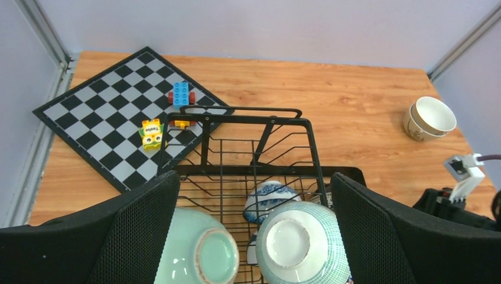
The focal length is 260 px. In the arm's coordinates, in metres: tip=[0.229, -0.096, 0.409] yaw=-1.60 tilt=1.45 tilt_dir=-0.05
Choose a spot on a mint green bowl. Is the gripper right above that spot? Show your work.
Mint green bowl: pixel (199, 260)
Spot straight below the gripper: (217, 267)
Gap right in the image ≈ -0.028 m
Gap up in the image ≈ -0.032 m (measured in the arm's xy plane; from this camera angle, the point appears above the landing spot)
Image right, in the arm's axes = (cos(yaw), sin(yaw)) = (cos(-1.60), sin(-1.60)) = (-0.029, -1.000)
Image up, in the arm's axes = (-sin(yaw), cos(yaw)) = (1.000, -0.029)
Move = gap right × image right + gap up × image up = -0.028 × (-0.029, -1.000) + (-0.032) × (1.000, -0.029) = (-0.031, 0.029) m
Goal = tip + move = (0.229, -0.096) + (-0.031, 0.029) = (0.198, -0.067) m
Length of the move = √((-0.031)² + 0.029²) = 0.042 m
Lined up (within 0.02 m)? 0.042 ≥ 0.02, so no
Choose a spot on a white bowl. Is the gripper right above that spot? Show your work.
White bowl: pixel (299, 248)
Spot straight below the gripper: (217, 267)
Gap right in the image ≈ 0.066 m
Gap up in the image ≈ -0.014 m (measured in the arm's xy plane; from this camera angle, the point appears above the landing spot)
Image right, in the arm's axes = (cos(yaw), sin(yaw)) = (cos(-1.60), sin(-1.60)) = (-0.029, -1.000)
Image up, in the arm's axes = (-sin(yaw), cos(yaw)) = (1.000, -0.029)
Move = gap right × image right + gap up × image up = 0.066 × (-0.029, -1.000) + (-0.014) × (1.000, -0.029) = (-0.016, -0.066) m
Goal = tip + move = (0.229, -0.096) + (-0.016, -0.066) = (0.213, -0.162) m
Length of the move = √((-0.016)² + (-0.066)²) = 0.068 m
Lined up (within 0.02 m)? 0.068 ≥ 0.02, so no
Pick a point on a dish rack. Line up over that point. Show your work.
Dish rack: pixel (260, 149)
Spot straight below the gripper: (217, 267)
Gap right in the image ≈ 0.050 m
Gap up in the image ≈ 0.175 m
Image right, in the arm's axes = (cos(yaw), sin(yaw)) = (cos(-1.60), sin(-1.60)) = (-0.029, -1.000)
Image up, in the arm's axes = (-sin(yaw), cos(yaw)) = (1.000, -0.029)
Move = gap right × image right + gap up × image up = 0.050 × (-0.029, -1.000) + 0.175 × (1.000, -0.029) = (0.174, -0.055) m
Goal = tip + move = (0.229, -0.096) + (0.174, -0.055) = (0.403, -0.151) m
Length of the move = √(0.174² + (-0.055)²) = 0.182 m
Lined up before moving (within 0.02 m)? 0.182 ≥ 0.02, so no
